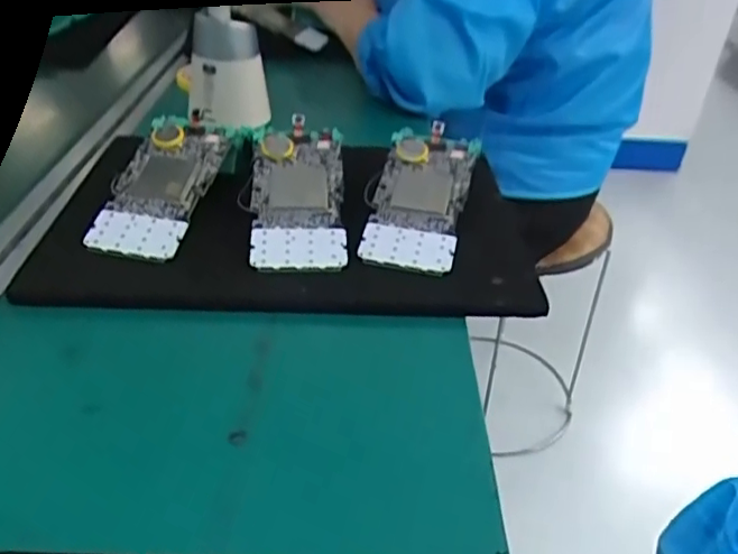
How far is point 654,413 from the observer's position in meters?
1.71

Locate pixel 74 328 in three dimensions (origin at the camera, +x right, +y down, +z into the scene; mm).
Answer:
(-176, 30, 385)

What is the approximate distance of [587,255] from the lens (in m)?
1.14

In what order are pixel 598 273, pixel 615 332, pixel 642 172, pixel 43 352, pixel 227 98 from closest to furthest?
pixel 43 352
pixel 227 98
pixel 598 273
pixel 615 332
pixel 642 172

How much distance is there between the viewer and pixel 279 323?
0.41 m

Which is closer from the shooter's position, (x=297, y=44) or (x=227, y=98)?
(x=227, y=98)

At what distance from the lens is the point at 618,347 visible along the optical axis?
1.54m

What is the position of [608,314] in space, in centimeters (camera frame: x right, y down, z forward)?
(53.0, 8.3, 142.8)

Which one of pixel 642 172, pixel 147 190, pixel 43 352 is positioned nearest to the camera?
pixel 43 352

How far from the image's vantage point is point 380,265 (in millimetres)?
446

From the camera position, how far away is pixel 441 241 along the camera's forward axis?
457 millimetres

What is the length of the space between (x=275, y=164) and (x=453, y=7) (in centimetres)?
31.9

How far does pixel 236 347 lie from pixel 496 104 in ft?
2.09

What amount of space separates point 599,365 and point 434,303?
118.5 centimetres

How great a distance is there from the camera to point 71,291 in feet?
1.34

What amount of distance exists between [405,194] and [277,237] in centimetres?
10.3

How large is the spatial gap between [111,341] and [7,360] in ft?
0.18

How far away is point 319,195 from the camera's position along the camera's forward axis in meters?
0.47

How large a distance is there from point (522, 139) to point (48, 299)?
0.73m

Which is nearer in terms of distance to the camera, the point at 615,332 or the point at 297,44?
the point at 297,44

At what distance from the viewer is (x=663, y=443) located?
1.78 metres

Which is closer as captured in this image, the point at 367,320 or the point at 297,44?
the point at 367,320

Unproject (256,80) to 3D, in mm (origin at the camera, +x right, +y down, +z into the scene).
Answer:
(-114, -198, 651)
